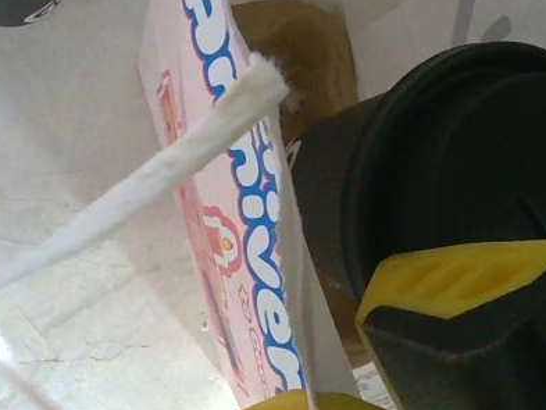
> The surface at (166, 385) is how far from the camera (cm)?
34.4 centimetres
> The surface at (121, 346) is how far from the camera (cm)?
33.7 centimetres
> The surface at (317, 407) is how far from the camera (cm)?
8.0 centimetres
